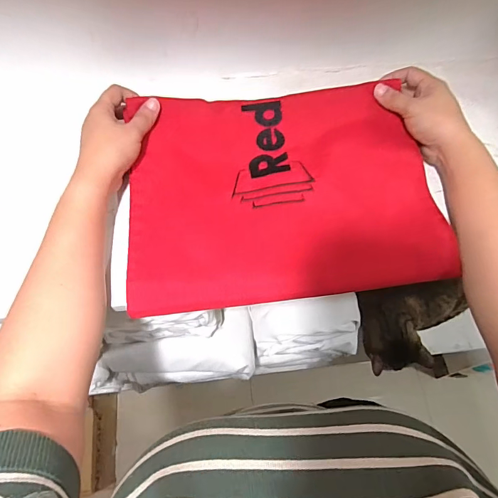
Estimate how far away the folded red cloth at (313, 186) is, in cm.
40.7
